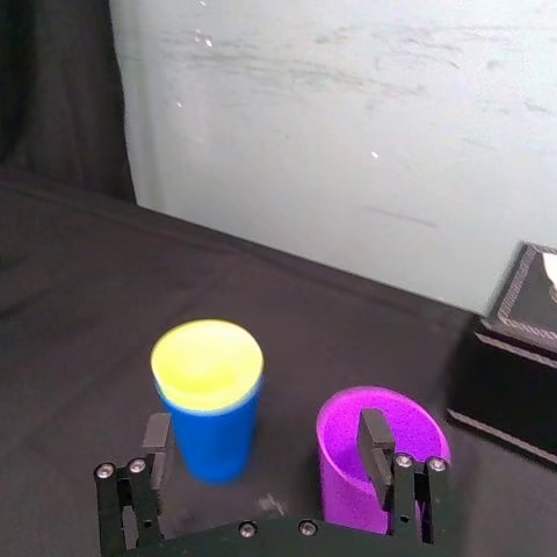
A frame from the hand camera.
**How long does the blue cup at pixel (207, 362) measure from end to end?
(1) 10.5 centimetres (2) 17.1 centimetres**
1

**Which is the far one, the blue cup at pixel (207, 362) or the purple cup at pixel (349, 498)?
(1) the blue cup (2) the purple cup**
1

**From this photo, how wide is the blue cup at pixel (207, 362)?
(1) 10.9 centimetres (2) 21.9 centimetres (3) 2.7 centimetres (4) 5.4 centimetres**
4

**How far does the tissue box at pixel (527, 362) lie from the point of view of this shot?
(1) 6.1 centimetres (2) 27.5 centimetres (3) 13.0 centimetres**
2

